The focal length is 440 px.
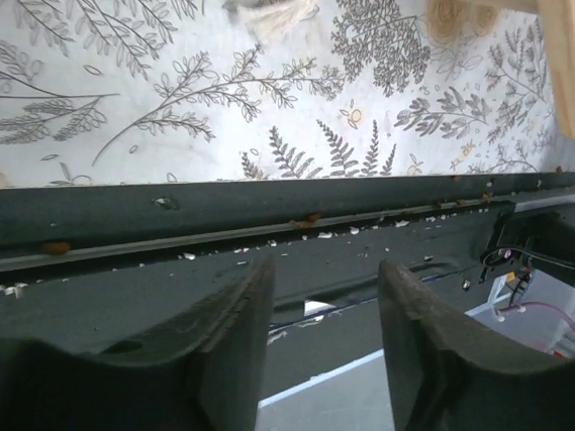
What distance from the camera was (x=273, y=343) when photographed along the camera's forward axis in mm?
282

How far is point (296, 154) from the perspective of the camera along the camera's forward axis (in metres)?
0.237

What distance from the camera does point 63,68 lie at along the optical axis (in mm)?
163

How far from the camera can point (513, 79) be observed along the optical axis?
0.327 meters

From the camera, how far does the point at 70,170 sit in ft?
0.586

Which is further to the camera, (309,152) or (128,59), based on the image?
(309,152)

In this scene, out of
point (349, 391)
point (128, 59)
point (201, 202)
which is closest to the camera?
point (128, 59)

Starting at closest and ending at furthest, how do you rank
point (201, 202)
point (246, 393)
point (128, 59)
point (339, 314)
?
point (246, 393)
point (128, 59)
point (201, 202)
point (339, 314)

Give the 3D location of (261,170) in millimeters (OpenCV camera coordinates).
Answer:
(-13, -24, 228)

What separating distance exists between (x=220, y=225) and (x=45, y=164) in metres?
0.084

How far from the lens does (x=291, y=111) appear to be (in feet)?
0.735

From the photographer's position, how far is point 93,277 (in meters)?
0.199

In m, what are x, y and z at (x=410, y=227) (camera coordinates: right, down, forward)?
(0.094, 0.009, 0.323)

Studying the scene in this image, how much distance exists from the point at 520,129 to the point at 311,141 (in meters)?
0.232

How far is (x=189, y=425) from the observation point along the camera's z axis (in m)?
0.065

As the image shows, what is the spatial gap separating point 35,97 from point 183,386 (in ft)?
0.461

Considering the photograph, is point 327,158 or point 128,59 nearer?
point 128,59

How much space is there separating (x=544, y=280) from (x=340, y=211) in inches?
16.13

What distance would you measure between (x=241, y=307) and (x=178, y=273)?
0.132 m

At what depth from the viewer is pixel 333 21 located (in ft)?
0.710

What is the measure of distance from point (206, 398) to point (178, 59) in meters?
0.149

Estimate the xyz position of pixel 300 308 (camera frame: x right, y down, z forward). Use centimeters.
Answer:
(0.9, 6.1, 28.6)
